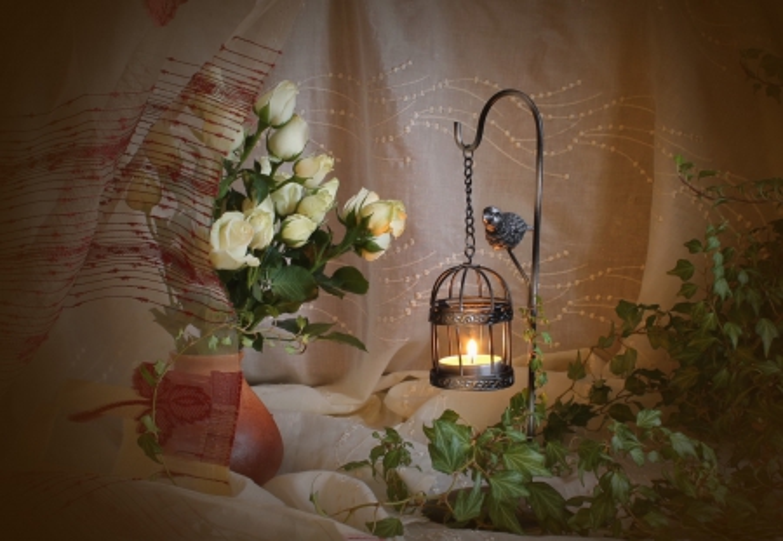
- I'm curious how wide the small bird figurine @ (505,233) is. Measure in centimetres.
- Approx. 2.6 cm
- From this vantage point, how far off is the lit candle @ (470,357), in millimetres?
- Approx. 861 mm
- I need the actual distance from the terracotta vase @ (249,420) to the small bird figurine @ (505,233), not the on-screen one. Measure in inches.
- Approx. 7.8 in
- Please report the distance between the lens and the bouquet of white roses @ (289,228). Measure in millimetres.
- Approx. 764 mm
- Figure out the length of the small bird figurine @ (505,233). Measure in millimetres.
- Approx. 53 mm
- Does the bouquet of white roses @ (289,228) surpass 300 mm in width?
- No
